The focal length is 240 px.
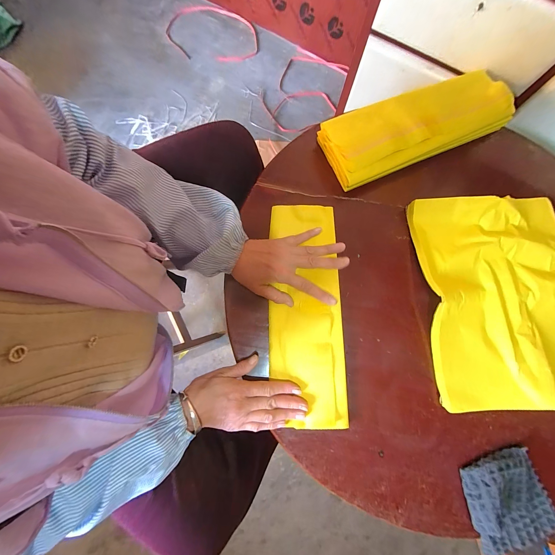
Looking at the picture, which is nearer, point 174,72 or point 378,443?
point 378,443

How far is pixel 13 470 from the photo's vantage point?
15.7cm

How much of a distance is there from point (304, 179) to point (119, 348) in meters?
0.39

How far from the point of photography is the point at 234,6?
3.701 feet

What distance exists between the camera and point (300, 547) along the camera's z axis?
75.8 centimetres

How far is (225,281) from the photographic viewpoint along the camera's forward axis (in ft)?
1.27

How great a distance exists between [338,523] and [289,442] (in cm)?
72.0

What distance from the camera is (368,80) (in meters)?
0.59

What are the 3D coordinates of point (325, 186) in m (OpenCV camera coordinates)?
(0.091, -0.172, 0.450)

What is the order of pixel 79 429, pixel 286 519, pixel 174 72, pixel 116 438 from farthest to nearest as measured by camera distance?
1. pixel 174 72
2. pixel 286 519
3. pixel 116 438
4. pixel 79 429

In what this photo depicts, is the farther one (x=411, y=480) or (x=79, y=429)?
(x=411, y=480)

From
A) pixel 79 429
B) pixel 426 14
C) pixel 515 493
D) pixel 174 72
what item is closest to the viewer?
pixel 79 429

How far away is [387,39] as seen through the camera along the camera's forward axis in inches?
20.46

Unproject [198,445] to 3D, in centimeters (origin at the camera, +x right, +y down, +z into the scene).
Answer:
(-13.3, 28.4, 40.5)

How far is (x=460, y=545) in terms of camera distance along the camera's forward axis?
76.4 centimetres

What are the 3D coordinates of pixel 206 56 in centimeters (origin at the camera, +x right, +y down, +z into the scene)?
(-32.8, -102.8, 111.3)

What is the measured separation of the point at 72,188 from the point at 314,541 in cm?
110.8

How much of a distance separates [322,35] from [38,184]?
1394mm

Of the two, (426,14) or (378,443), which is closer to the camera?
(378,443)

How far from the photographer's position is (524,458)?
359mm

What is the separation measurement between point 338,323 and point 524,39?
0.60m

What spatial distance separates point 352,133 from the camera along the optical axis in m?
0.41

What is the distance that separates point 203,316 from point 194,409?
22.70 inches
